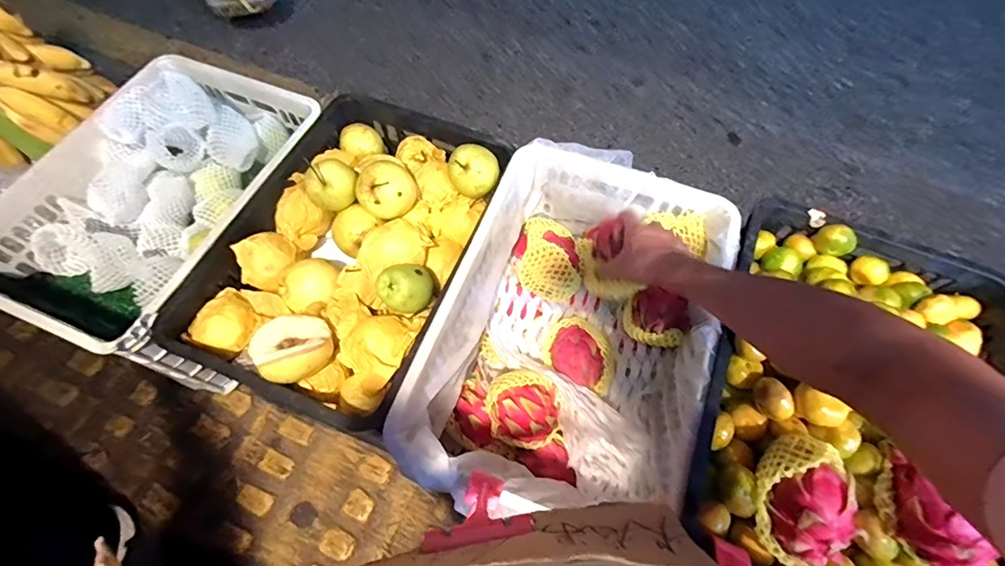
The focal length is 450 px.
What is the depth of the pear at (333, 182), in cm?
67.3
